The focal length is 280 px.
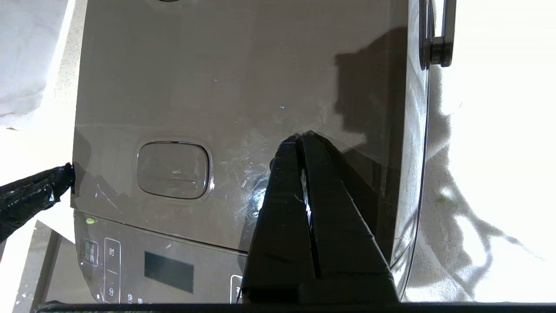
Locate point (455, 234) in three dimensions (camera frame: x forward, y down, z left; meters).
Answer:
(0.258, 0.069, -0.163)

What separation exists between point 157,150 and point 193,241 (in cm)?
6.4

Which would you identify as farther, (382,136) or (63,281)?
(63,281)

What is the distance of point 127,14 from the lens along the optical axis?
8.06 inches

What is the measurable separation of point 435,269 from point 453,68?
7.51 inches

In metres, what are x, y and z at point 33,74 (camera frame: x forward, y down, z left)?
(0.570, -0.176, 0.504)

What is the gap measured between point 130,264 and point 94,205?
57mm

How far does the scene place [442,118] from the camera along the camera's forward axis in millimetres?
268

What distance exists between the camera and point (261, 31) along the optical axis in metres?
0.150

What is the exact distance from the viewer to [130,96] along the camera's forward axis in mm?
200

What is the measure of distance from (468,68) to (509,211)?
132 millimetres

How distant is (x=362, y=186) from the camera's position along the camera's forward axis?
4.80 inches

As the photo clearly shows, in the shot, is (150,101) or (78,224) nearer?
(150,101)

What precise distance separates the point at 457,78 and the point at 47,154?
0.804 metres

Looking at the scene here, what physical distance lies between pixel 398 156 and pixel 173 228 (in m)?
0.137

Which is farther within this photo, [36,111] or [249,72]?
[36,111]

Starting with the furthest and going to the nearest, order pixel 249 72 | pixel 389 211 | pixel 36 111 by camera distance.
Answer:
pixel 36 111
pixel 249 72
pixel 389 211

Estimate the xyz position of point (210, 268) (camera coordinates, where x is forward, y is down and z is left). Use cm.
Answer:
(16.3, 6.3, 4.0)

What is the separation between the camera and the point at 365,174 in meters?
0.122

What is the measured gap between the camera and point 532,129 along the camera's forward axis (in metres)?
0.236

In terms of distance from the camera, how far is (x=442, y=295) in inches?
10.12

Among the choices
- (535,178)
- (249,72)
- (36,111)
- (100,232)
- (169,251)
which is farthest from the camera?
(36,111)

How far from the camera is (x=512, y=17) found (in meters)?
0.244
